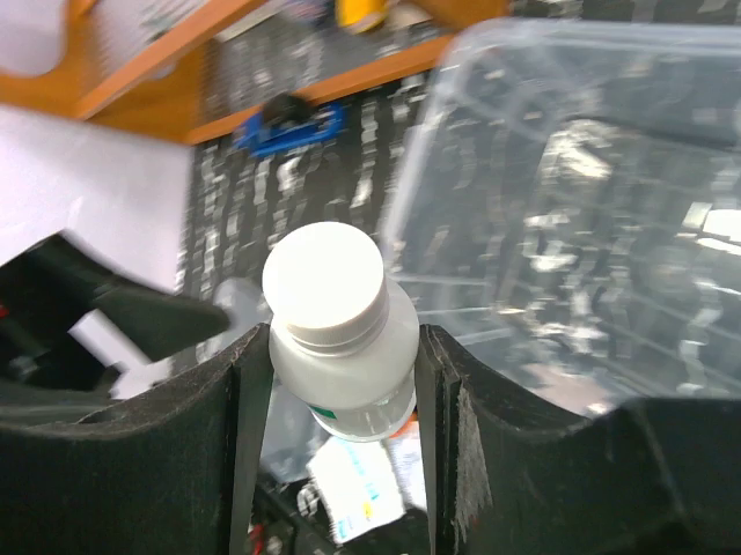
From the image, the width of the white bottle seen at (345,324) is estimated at 1.7 in.
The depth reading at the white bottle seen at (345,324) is 4.0 in.
